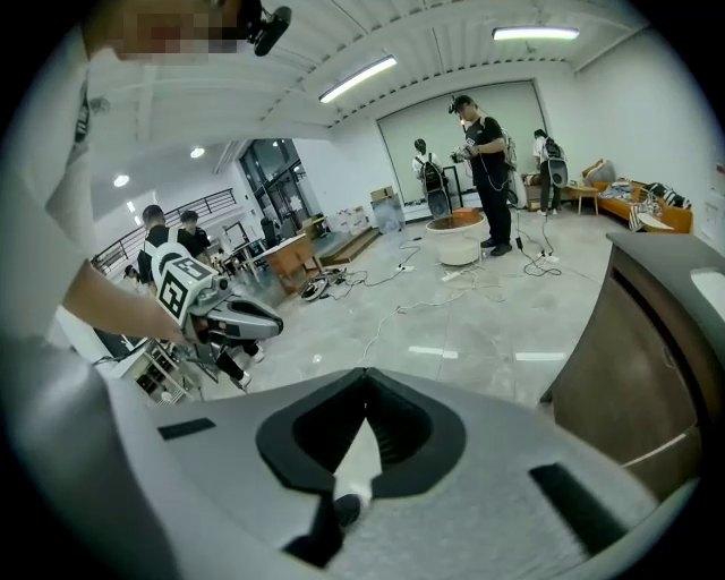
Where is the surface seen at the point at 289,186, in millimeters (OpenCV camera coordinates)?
(-2657, -3519, 5403)

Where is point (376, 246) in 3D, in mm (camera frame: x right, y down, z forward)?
(249, -741, 3279)

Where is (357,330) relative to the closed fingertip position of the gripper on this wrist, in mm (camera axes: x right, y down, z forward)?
(-46, 330, 1311)

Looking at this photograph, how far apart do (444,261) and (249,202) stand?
8228 millimetres

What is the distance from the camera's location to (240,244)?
2937 millimetres

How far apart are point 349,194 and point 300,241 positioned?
265.5 cm

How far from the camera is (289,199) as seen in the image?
5.75 meters

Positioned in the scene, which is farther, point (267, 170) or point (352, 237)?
point (267, 170)

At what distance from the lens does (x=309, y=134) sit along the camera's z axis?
9.764ft

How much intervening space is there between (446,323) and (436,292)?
0.39 metres

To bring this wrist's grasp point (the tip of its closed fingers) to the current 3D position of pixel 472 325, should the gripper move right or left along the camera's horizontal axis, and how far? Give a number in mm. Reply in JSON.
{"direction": "right", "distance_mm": 736}

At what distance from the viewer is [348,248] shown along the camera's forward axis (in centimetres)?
337.8

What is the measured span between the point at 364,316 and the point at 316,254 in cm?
238.4

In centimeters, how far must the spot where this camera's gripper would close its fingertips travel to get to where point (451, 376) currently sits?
96.1

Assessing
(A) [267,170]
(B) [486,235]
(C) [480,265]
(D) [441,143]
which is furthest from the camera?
(A) [267,170]

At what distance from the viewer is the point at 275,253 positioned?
7.159 feet

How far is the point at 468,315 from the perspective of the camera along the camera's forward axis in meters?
1.11

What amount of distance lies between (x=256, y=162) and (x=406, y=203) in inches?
244.41

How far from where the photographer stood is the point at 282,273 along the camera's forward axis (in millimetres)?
2397

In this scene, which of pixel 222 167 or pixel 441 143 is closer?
pixel 441 143

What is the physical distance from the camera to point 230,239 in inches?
114.88

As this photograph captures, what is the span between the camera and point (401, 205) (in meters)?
3.96

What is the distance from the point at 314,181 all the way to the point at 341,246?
2769 millimetres

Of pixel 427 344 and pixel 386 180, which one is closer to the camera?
pixel 427 344

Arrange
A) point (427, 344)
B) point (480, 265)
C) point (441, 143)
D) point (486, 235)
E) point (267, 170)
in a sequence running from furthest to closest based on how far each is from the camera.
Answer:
point (267, 170) > point (441, 143) > point (486, 235) > point (480, 265) > point (427, 344)

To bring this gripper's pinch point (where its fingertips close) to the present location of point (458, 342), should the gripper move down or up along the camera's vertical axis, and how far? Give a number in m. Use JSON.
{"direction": "down", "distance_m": 0.309}

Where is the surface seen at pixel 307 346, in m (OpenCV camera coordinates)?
(-0.503, 0.551, 1.454)
